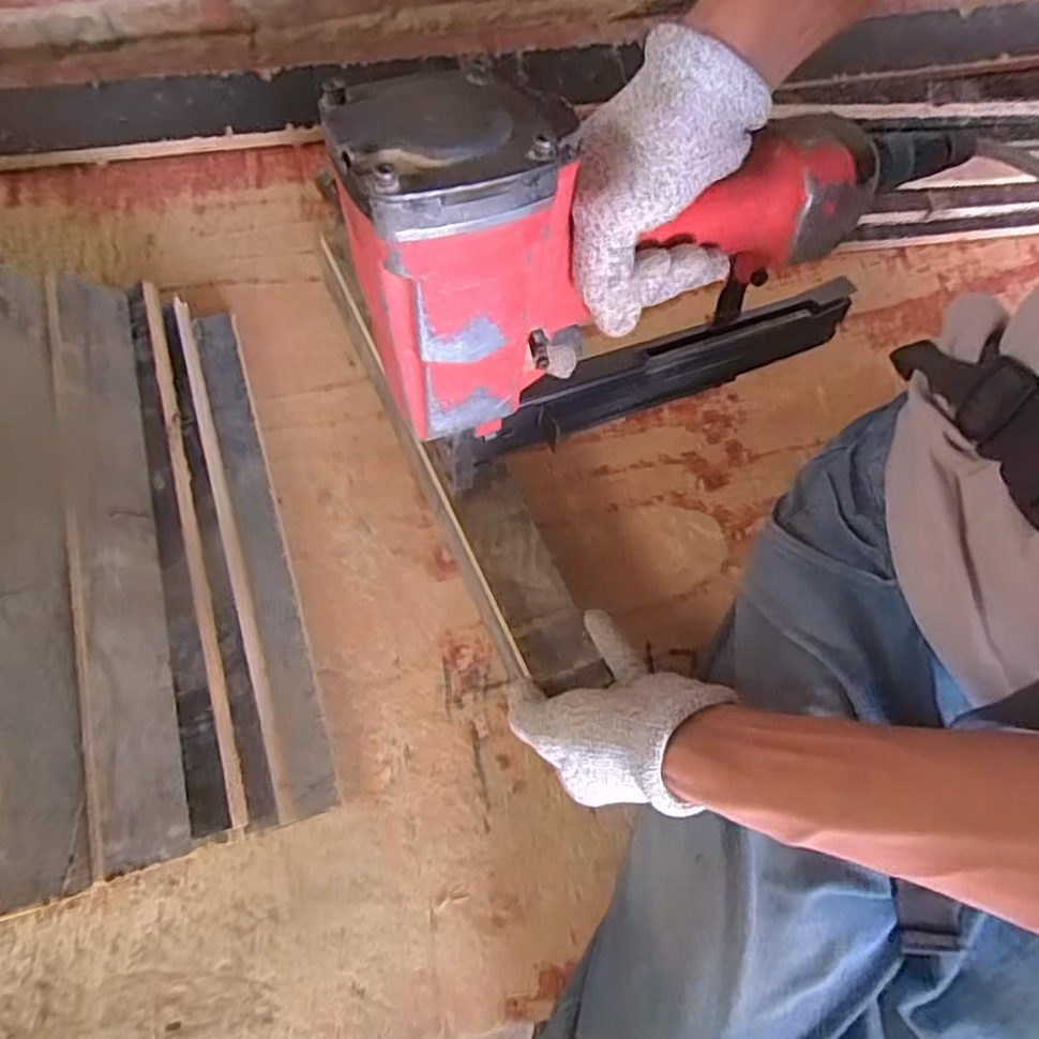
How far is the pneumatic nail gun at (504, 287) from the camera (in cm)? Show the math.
Opposite edges: (345, 238), (973, 154)
True size ≈ 33.0 cm
Size in the image = √((973 − 345)² + (238 − 154)²) = 634 px
Focal length ≈ 680 px
Depth = focal length × true size / size in the image = 680 × 33.0 / 634 = 35.4 cm
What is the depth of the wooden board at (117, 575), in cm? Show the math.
Opposite edges: (78, 280), (144, 866)
True size ≈ 35.2 cm
Size in the image = √((144 − 78)² + (866 − 280)²) = 590 px
Depth = focal length × true size / size in the image = 680 × 35.2 / 590 = 40.6 cm
